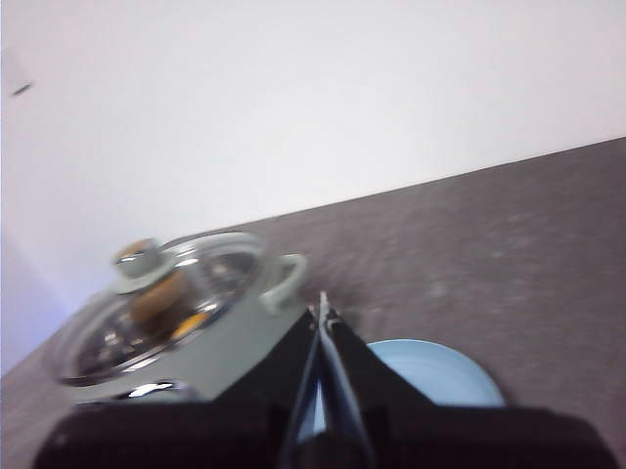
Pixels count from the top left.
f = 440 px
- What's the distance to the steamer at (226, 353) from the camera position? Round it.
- 37 centimetres
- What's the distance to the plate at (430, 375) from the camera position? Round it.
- 39 centimetres
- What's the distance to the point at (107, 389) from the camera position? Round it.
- 35 centimetres
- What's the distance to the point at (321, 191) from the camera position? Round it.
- 89 centimetres
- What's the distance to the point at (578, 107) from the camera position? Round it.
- 65 centimetres
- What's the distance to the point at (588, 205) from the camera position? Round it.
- 53 centimetres
